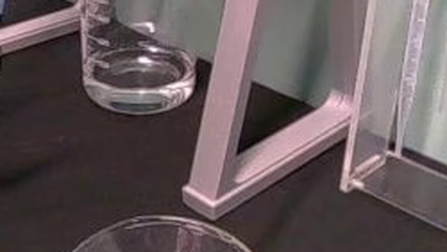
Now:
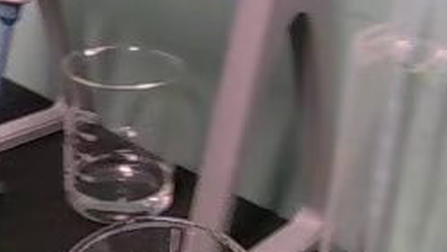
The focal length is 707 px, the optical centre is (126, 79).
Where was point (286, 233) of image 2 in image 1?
[314, 118]
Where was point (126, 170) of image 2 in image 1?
[146, 61]
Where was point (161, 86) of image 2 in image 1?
out of view
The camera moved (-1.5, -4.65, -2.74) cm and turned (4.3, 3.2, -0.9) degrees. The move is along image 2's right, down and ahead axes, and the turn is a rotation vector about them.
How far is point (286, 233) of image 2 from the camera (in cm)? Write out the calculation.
Match in image 1: (314, 118)
Lens distortion: small
Without the rotation = (314, 118) rotated by (-4.3, -3.2, 0.9) degrees = (272, 173)
Parallax in y = 173 - 233 = -60 px
Pixels from centre = 173 - 79 = 94 px
Depth = (focal length · move down - pixels from centre · move ahead) / parallax = (707 · (-4.65) - 94 · (-2.74)) / (-60) = (-3287.55 - (-257.56)) / (-60) = -3029.99 / (-60) = 50.5 cm
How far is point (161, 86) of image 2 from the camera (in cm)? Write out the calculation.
Match in image 1: out of view, so can't triangulate
Depth ≈ 49.3 cm
